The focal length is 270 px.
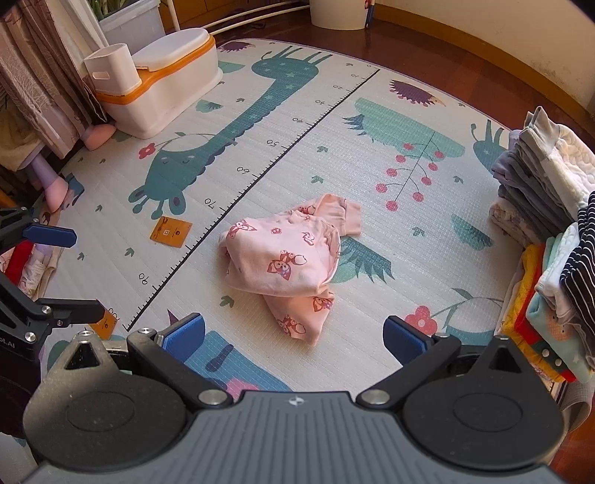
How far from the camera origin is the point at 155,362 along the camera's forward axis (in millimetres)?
68

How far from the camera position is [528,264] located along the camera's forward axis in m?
0.365

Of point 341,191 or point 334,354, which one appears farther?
point 341,191

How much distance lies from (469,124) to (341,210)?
0.526 m

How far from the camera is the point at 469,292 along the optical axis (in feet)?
1.403

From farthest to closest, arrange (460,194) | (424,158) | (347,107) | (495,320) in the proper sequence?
(347,107) > (424,158) > (460,194) > (495,320)

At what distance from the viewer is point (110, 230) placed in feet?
1.813

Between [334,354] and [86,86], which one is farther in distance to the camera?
[86,86]

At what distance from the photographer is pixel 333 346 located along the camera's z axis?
0.415 meters

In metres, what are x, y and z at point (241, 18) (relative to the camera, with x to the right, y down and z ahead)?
(-0.276, -1.250, 1.080)

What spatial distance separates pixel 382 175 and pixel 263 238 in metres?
0.305

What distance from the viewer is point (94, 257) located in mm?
525

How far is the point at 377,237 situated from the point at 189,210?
15.05 inches

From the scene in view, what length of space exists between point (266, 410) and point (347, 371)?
0.388 meters

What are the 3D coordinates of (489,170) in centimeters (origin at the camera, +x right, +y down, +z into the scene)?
(49.2, -20.2, 54.6)

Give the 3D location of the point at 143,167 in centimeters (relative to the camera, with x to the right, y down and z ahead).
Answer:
(-39.5, -21.9, 63.1)

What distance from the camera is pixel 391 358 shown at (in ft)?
1.301

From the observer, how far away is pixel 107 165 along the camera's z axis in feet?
2.167

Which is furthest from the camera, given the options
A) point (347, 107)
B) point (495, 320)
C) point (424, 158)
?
point (347, 107)

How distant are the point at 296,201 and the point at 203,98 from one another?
527mm

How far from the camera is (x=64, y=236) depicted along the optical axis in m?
0.199

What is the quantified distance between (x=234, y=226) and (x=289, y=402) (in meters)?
0.385

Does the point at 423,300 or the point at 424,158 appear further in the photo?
the point at 424,158
